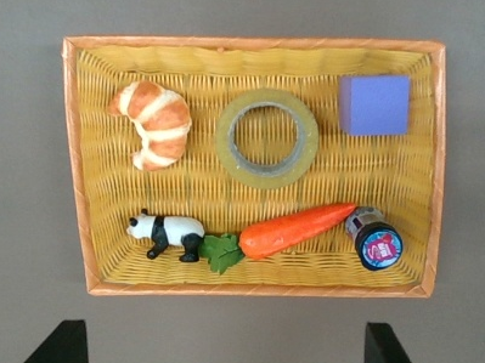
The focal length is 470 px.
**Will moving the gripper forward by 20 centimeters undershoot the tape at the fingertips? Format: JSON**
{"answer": true}

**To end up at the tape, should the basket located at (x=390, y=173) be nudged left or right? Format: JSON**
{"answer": "left"}

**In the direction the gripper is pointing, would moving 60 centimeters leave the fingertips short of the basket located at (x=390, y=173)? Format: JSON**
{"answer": false}

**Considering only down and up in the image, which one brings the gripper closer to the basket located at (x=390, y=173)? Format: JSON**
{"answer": "up"}

